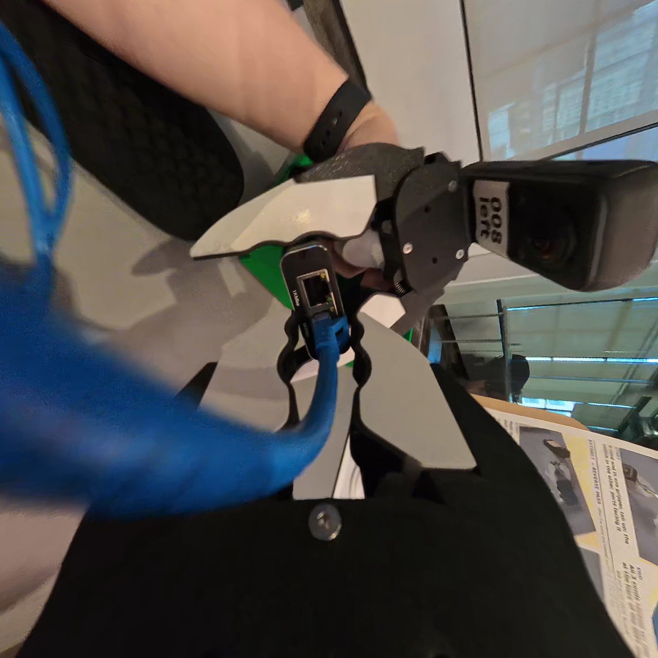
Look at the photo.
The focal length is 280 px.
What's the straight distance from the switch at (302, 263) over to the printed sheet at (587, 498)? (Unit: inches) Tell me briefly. Straight line: 18.9 inches.
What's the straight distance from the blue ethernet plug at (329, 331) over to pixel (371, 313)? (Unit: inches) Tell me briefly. Straight line: 2.3 inches.
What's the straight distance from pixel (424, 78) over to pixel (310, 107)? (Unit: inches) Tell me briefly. Straight line: 106.9 inches.
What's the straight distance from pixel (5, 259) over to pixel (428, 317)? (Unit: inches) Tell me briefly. Straight line: 151.0 inches.
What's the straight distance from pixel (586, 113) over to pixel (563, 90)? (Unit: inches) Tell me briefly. Straight line: 10.5 inches.
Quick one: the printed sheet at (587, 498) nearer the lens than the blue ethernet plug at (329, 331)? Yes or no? no
